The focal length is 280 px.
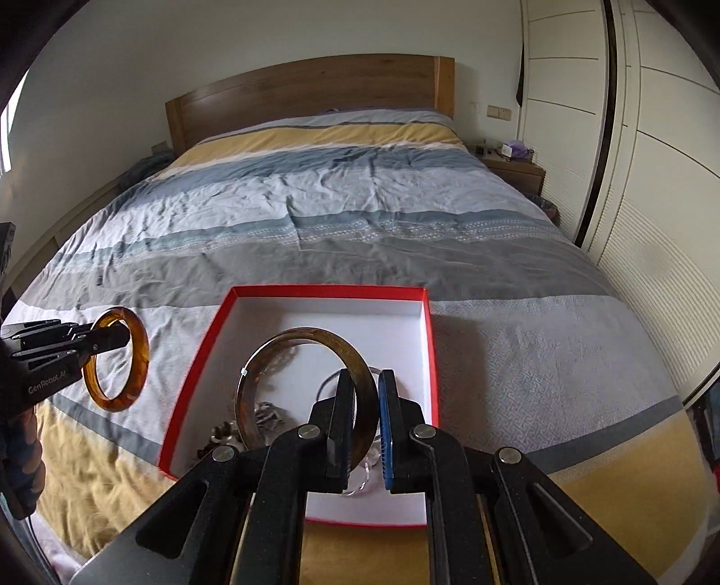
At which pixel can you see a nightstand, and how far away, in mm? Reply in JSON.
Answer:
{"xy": [513, 169], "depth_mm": 1227}

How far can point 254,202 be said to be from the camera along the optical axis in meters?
0.586

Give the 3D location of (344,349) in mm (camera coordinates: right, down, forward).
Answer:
(-10, 19, 121)

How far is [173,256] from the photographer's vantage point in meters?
0.428

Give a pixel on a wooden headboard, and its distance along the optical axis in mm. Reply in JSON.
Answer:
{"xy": [306, 99], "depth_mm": 1252}

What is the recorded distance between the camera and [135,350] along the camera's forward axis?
0.133m

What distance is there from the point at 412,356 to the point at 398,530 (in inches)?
6.00

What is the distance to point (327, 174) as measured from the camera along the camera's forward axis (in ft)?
2.261

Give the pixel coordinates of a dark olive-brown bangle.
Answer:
[252, 374]

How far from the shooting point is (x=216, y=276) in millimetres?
364

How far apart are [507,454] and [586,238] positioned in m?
1.420

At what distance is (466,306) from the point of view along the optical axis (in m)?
0.294

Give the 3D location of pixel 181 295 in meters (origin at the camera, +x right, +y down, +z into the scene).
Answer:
(-0.266, -0.016, 0.336)

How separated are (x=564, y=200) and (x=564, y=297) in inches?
48.40

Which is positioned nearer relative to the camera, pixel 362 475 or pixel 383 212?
pixel 362 475

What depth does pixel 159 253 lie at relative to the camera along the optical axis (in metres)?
0.443

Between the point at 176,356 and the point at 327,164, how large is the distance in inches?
28.03

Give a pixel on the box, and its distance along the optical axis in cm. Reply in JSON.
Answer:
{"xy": [324, 290], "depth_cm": 27.1}

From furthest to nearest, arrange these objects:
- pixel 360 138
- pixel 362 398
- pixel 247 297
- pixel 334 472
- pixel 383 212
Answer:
pixel 360 138
pixel 383 212
pixel 247 297
pixel 362 398
pixel 334 472

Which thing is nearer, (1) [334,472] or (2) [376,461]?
(1) [334,472]

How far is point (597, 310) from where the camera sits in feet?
0.912
